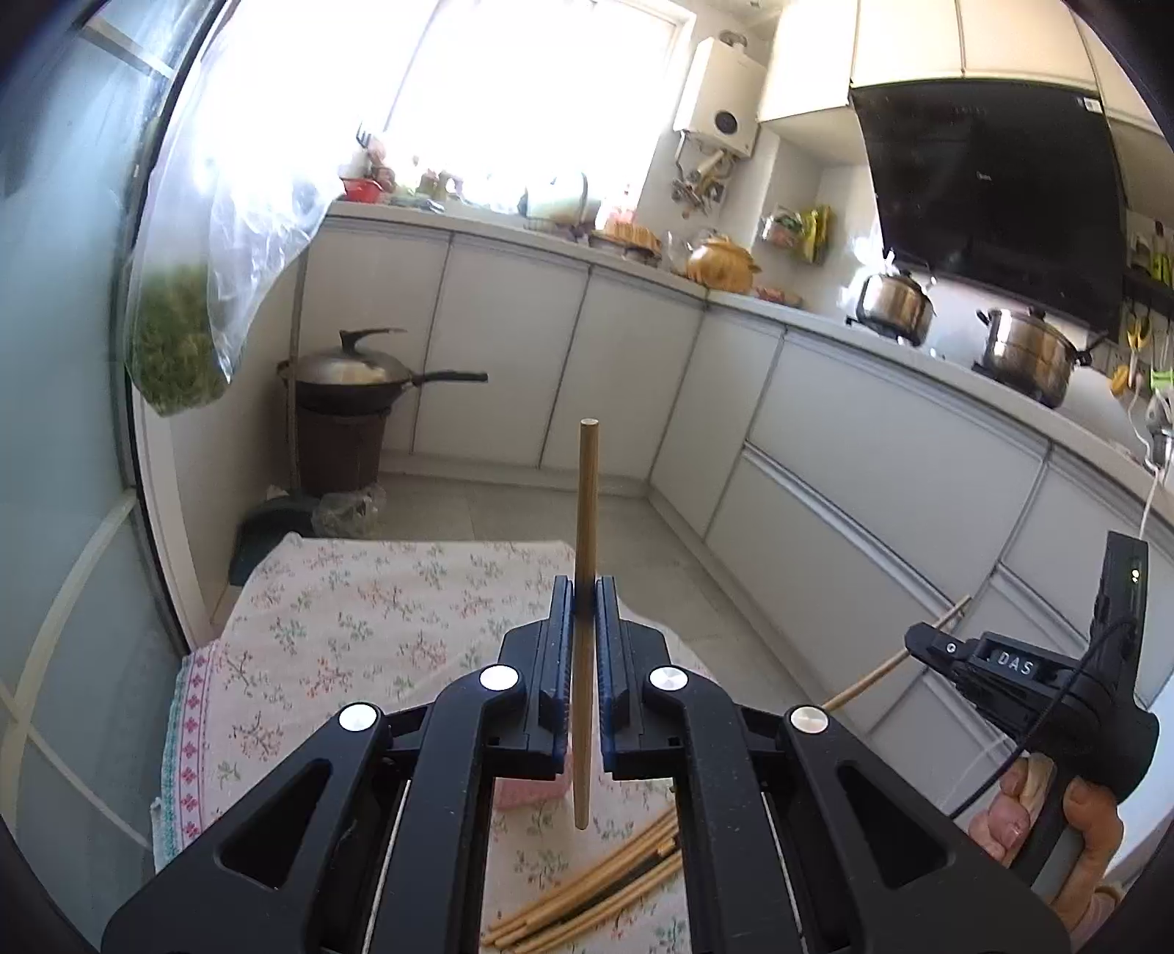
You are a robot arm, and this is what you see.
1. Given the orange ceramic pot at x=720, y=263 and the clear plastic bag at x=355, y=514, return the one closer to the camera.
clear plastic bag
